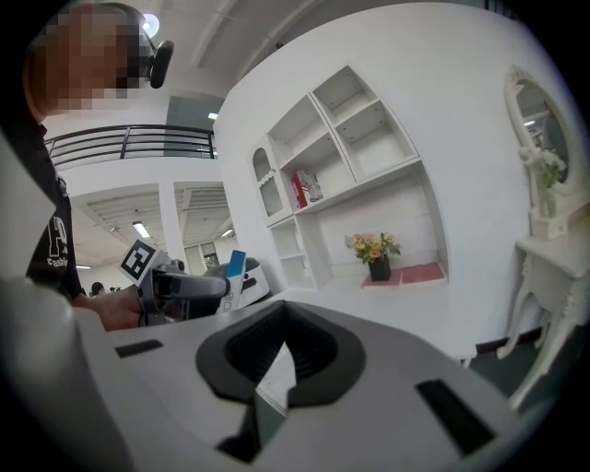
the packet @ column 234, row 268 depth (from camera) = 18 cm
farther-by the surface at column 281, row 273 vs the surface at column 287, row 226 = 29 cm
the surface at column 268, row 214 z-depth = 101 cm
